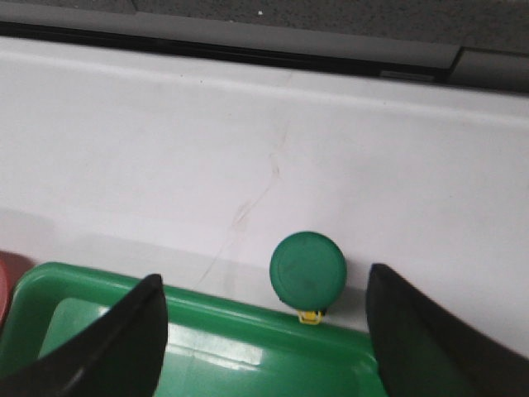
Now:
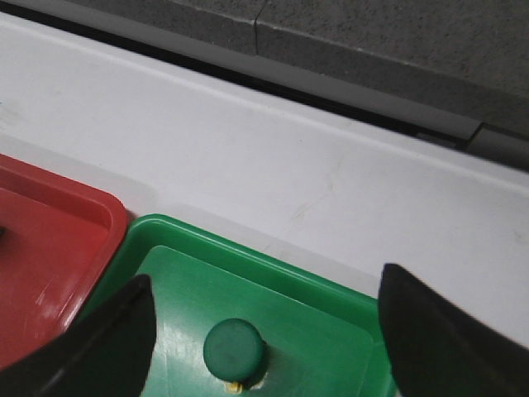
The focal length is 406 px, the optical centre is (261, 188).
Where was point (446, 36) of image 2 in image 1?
out of view
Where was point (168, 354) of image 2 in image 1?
out of view
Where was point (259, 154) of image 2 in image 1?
[177, 145]
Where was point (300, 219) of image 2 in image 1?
[242, 225]
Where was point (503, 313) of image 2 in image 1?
[522, 302]
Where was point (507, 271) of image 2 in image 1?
[520, 243]
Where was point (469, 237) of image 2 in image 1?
[464, 206]
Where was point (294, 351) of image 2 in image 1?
out of view
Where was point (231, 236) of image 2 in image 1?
[157, 267]
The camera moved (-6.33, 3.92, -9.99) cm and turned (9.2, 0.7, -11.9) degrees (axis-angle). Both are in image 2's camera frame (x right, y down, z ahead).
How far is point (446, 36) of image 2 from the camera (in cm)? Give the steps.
Same point in image 1: out of view, so can't triangulate
Estimated depth ≈ 35.6 cm
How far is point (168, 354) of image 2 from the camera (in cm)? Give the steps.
Same point in image 1: out of view, so can't triangulate
Estimated depth ≈ 33.1 cm
